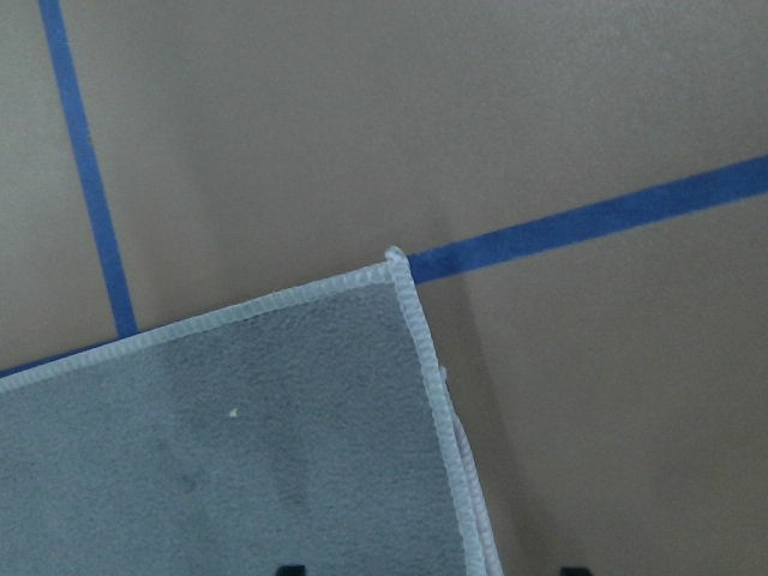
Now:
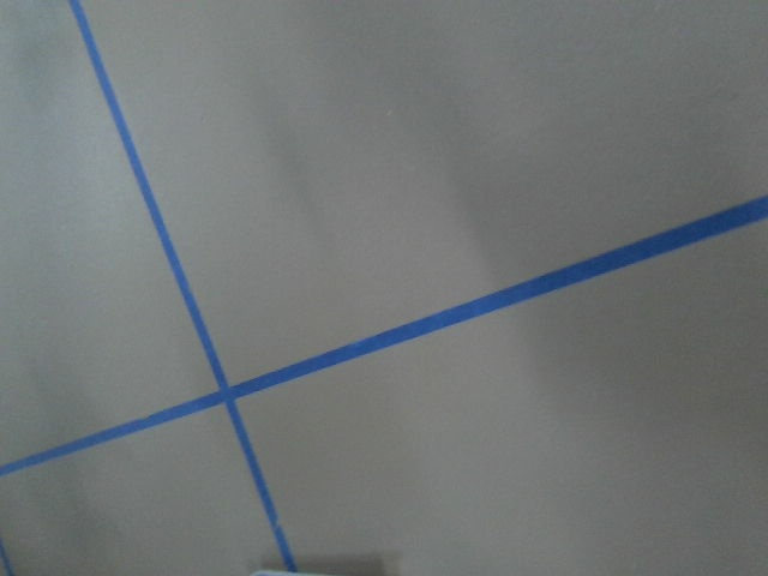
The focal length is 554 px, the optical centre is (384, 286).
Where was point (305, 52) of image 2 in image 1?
out of view
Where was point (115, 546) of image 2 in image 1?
out of view
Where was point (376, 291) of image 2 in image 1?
[487, 147]
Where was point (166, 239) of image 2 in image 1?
[60, 45]
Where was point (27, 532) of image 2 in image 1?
out of view
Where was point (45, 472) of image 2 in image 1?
out of view
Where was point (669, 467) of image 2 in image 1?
out of view
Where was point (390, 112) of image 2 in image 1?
out of view
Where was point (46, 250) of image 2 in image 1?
out of view
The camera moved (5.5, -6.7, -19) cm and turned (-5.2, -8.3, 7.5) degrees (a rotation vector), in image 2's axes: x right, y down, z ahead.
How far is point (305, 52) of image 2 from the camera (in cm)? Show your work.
In image 1: out of view, so can't triangulate
Depth ≈ 34.5 cm
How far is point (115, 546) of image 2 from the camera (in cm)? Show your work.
In image 1: out of view, so can't triangulate
Depth ≈ 51.2 cm
